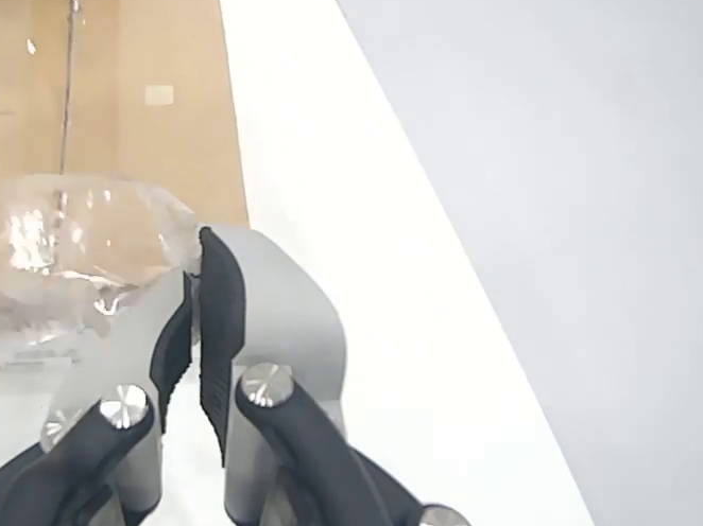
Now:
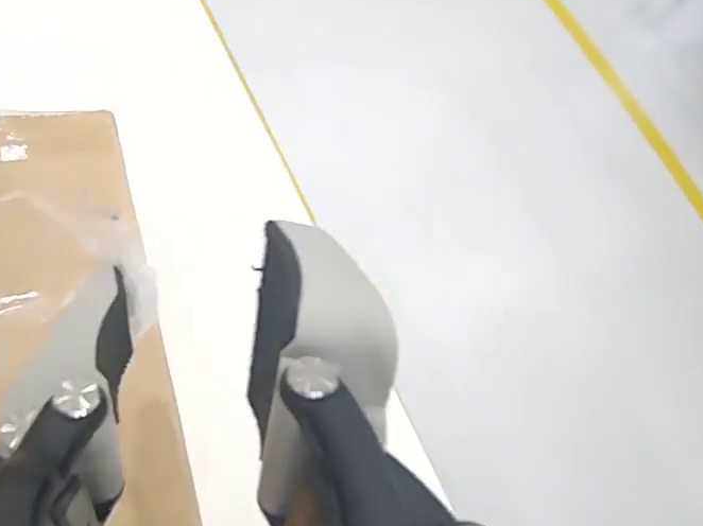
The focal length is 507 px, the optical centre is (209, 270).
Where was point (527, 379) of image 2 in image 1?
[669, 371]
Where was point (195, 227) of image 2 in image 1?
[284, 96]
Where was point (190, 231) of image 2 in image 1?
[279, 99]
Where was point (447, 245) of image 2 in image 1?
[580, 226]
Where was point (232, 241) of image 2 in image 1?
[312, 107]
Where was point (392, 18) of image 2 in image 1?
[530, 11]
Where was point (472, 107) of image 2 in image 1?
[617, 94]
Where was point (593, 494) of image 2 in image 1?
out of view
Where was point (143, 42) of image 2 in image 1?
out of view
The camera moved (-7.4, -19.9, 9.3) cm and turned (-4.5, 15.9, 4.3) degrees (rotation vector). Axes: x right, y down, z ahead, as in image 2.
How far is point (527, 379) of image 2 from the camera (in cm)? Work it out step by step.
In image 1: (669, 371)
Lens distortion: too large to triangulate
Estimated depth ≈ 118.0 cm
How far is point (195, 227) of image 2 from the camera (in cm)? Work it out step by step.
In image 1: (284, 96)
Lens distortion: small
Corrected for the turn = (284, 96) rotated by (4.5, -15.9, -4.3) degrees = (127, 50)
Shift in y = 50 − 227 = -177 px
Pixels from centre = 50 − 270 = -220 px
Depth = (focal length × move down − pixels from centre × move ahead) / shift = (507 × (-19.9) − (-220) × 9.3) / (-177) = (-10089.3 − (-2046)) / (-177) = -8043.3 / (-177) = 45.4 cm
